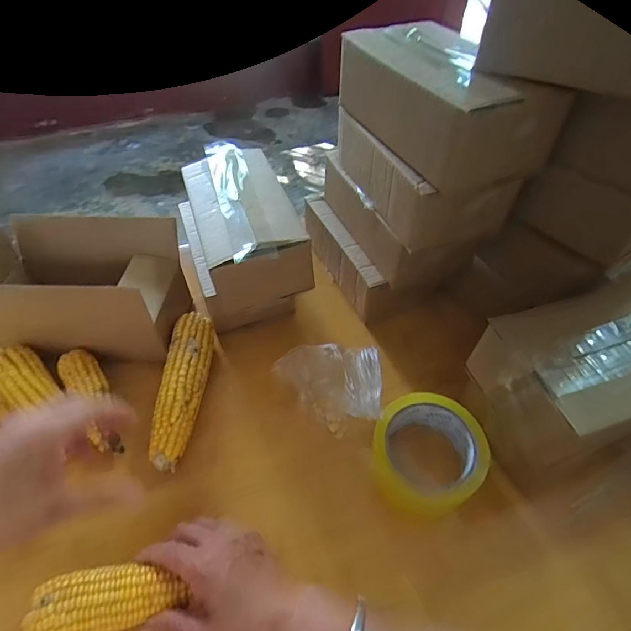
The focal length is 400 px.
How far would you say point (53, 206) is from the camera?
180.8 centimetres

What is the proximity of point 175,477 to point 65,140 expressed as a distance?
2.56 meters

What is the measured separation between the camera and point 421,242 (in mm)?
407

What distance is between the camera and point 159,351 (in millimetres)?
468

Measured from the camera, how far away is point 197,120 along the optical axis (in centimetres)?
247.3

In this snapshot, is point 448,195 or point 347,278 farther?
point 347,278

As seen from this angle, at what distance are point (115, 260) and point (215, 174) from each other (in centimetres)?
17.8

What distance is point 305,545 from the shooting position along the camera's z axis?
0.36 meters

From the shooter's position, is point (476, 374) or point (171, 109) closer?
point (476, 374)

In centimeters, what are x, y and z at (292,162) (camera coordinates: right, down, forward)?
(-11.9, -79.3, 207.2)

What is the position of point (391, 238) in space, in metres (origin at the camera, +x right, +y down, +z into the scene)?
(0.083, -0.084, 0.439)

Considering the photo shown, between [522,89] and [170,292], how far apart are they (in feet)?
1.34

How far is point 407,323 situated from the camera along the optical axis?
1.720 ft

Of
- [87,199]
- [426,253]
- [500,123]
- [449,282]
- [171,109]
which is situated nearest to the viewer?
[500,123]

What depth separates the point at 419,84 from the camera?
0.34 metres

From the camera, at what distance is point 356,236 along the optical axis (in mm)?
530

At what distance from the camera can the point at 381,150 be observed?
1.347 ft

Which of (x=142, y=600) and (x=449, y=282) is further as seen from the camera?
(x=449, y=282)

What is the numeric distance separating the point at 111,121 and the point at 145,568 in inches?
107.76

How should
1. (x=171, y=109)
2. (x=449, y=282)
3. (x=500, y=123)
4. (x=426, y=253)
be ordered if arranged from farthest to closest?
(x=171, y=109)
(x=449, y=282)
(x=426, y=253)
(x=500, y=123)

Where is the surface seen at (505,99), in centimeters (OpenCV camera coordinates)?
(14.7, -16.7, 31.0)

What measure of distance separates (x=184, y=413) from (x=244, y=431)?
6.9 cm

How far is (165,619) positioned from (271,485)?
0.13 m
